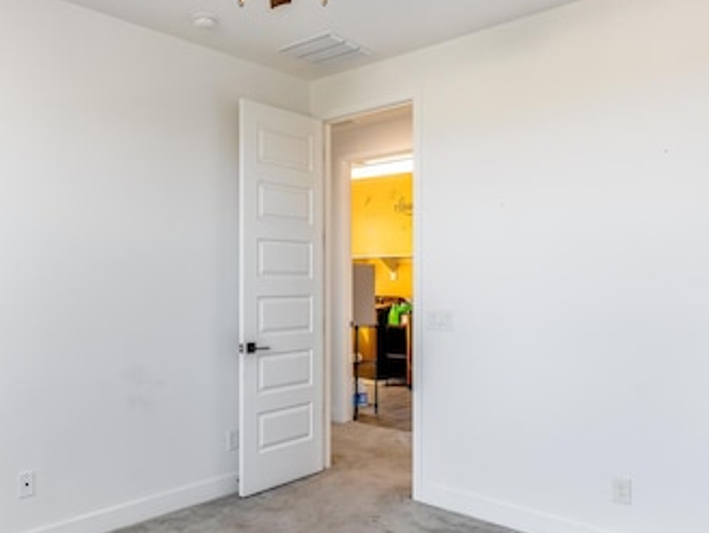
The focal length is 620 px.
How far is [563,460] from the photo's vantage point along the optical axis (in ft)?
11.0

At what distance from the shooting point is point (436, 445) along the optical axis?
12.4 feet

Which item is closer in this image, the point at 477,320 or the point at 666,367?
the point at 666,367

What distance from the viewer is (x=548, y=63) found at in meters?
3.47

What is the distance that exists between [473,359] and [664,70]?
67.8 inches

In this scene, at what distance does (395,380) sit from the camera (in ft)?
25.0

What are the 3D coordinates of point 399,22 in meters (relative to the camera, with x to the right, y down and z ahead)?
(0.22, -1.33, 3.51)

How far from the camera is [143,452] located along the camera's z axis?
10.9ft

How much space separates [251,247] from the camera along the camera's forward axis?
12.4 feet

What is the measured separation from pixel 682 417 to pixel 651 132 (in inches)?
52.3

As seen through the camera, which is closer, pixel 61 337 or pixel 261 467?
pixel 61 337

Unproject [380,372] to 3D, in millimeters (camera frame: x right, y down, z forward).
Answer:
(254, 1233, 7172)

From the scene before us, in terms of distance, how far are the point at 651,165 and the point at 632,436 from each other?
130cm

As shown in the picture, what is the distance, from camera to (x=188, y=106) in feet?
12.0

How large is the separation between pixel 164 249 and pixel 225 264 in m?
0.47

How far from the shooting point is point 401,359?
7352 mm

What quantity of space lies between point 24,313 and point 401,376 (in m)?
5.25

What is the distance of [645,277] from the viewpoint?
123 inches

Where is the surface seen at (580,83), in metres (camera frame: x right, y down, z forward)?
(1.12, -0.92, 3.36)

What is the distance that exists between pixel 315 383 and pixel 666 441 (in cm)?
210

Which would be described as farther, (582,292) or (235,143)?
(235,143)
